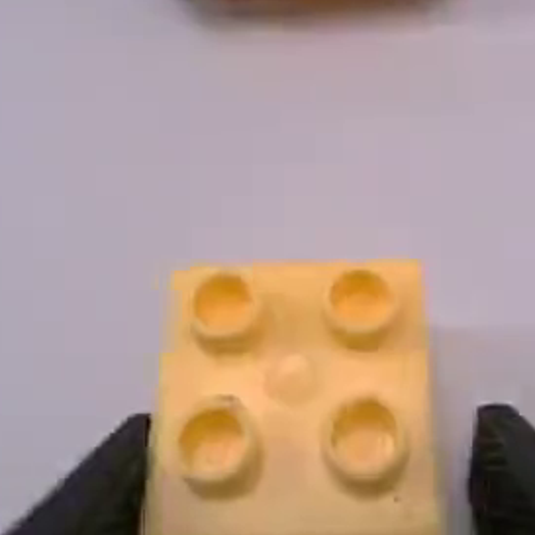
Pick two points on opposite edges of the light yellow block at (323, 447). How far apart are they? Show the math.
Physical size ≈ 3.1 cm
Edge pixels: (151, 447), (432, 447)
Apparent size = 432 - 151 = 281 px
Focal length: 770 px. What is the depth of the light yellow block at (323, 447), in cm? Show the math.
Depth = focal length · physical size / apparent size = 770 · 3.1 / 281 = 8.5 cm
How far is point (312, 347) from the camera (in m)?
0.092
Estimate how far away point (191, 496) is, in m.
0.082
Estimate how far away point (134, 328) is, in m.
0.118
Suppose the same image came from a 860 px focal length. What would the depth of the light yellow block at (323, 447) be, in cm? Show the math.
Depth = focal length · physical size / apparent size = 860 · 3.1 / 281 = 9.5 cm
